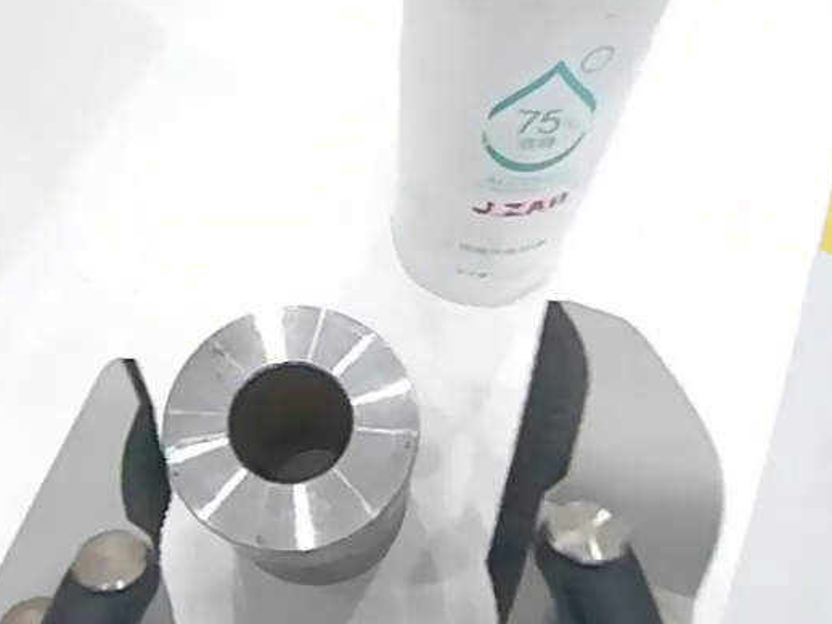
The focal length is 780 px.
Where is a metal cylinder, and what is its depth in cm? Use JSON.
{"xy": [294, 414], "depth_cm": 11.6}
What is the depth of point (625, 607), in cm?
7.7
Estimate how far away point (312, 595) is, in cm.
15.6
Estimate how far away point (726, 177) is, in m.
0.186
